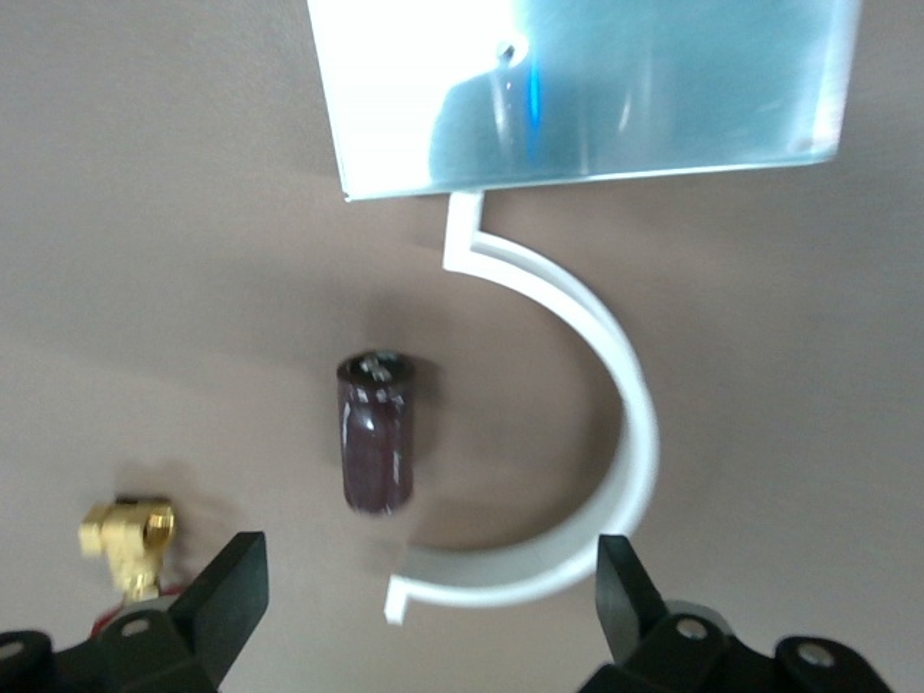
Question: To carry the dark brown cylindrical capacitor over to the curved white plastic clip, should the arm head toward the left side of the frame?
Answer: no

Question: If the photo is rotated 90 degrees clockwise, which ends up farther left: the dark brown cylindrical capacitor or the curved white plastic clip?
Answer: the curved white plastic clip

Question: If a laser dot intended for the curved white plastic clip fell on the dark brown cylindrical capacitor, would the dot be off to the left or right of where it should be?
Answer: left

